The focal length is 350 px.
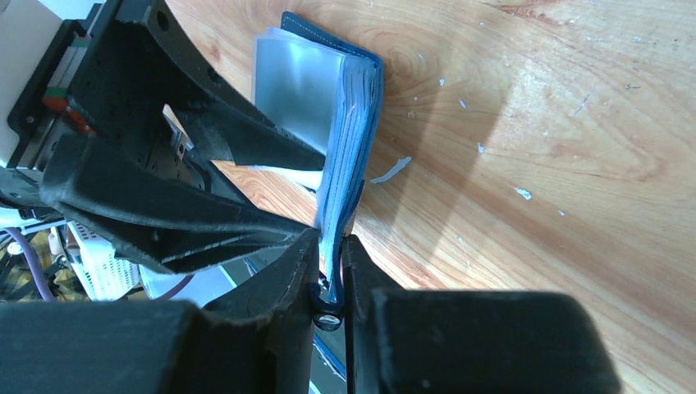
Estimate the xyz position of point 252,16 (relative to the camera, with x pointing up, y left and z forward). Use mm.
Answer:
(129, 67, 253)

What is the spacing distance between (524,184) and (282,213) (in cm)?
19.7

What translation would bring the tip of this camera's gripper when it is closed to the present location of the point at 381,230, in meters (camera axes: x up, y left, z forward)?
(-0.003, -0.028, 0.065)

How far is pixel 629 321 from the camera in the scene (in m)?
0.13

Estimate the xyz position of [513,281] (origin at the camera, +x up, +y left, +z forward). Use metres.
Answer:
(-0.039, -0.077, 0.160)

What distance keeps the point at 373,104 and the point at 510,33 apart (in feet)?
0.19

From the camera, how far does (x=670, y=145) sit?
10.9 centimetres

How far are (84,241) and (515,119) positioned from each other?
2.803 ft

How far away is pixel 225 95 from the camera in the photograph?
0.557 ft

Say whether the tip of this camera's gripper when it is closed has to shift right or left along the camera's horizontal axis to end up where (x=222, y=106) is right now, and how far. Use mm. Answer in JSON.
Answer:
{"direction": "left", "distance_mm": 53}

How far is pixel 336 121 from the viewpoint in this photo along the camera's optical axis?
141 mm

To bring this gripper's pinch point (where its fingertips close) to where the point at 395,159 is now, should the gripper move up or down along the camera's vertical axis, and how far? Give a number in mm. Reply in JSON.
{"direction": "up", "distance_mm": 37}

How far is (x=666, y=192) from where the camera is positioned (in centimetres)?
11.3

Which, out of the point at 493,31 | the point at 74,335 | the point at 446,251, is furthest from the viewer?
the point at 446,251

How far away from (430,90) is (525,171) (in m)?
0.06

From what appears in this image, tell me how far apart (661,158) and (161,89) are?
198 mm

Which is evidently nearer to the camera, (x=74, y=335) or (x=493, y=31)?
(x=74, y=335)

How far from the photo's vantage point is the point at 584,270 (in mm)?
137

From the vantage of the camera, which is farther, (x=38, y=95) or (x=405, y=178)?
(x=405, y=178)

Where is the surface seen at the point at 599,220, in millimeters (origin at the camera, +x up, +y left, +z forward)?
(-9, -94, 129)

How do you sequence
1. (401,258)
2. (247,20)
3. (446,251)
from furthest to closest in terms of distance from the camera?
(247,20)
(401,258)
(446,251)

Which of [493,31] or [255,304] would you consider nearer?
[255,304]

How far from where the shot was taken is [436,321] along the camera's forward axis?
1.28 inches

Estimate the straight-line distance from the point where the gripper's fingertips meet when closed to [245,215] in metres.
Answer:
0.04

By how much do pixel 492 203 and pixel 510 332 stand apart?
0.14 metres

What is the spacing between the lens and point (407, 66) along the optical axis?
171 mm

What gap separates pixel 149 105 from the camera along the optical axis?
0.528 feet
